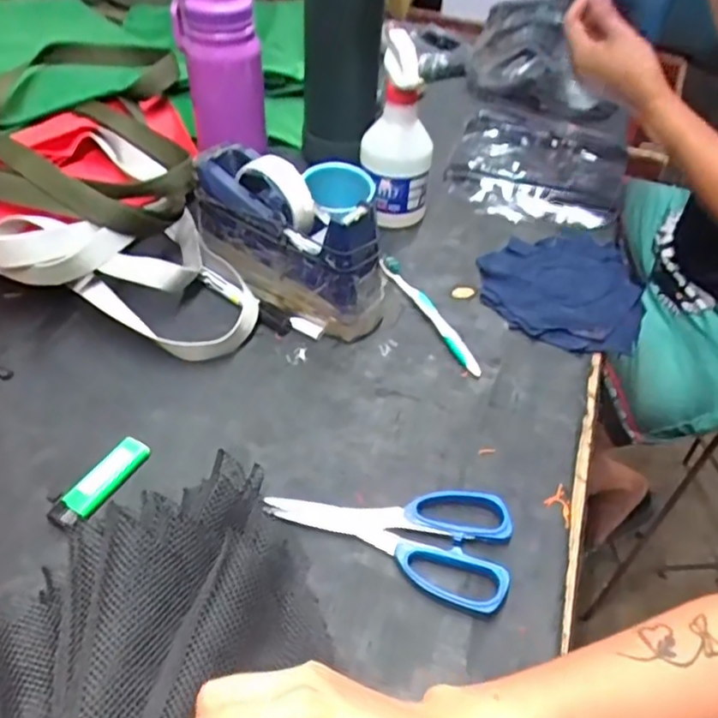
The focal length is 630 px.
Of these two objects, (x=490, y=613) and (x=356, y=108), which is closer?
(x=490, y=613)

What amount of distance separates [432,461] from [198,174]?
0.344 metres

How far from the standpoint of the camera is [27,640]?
36.8cm

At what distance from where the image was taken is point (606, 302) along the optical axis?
25.07 inches

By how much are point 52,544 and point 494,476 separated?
322mm

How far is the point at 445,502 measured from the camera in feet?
1.500

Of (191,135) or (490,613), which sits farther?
(191,135)

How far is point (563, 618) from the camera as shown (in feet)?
1.361

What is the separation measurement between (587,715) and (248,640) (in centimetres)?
19.3

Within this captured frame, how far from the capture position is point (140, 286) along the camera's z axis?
0.587 meters

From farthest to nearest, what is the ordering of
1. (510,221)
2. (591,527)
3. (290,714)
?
1. (591,527)
2. (510,221)
3. (290,714)

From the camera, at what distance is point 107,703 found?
32.8cm

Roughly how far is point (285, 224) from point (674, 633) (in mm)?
414

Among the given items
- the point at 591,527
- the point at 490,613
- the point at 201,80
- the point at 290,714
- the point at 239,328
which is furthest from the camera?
the point at 591,527

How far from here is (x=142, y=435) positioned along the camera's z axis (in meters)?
0.503

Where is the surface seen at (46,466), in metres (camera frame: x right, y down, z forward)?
(-0.238, 0.082, 0.481)

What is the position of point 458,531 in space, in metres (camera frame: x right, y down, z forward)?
(0.070, 0.122, 0.444)

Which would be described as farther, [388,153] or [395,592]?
[388,153]

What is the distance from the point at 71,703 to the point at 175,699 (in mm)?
52

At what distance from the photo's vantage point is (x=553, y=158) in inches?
33.40

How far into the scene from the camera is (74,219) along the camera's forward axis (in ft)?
1.901

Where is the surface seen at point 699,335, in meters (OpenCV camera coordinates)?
(0.443, -0.031, 0.819)

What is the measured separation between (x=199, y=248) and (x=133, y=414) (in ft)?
0.674
